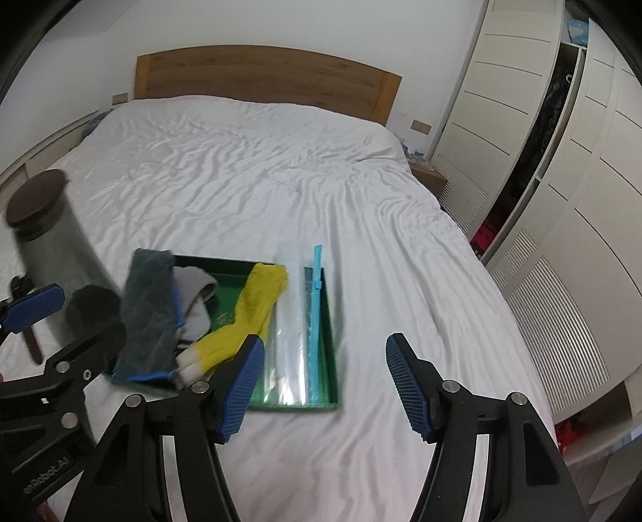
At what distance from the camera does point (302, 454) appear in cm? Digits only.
21.7
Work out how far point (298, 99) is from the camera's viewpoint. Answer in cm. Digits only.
130.4
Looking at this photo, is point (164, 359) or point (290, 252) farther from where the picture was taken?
point (290, 252)
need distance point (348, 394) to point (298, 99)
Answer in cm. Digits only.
162.1
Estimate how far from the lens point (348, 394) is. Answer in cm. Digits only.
27.4
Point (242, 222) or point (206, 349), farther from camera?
point (242, 222)
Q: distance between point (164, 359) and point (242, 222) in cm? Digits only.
30.9
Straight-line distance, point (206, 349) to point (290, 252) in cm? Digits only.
22.9
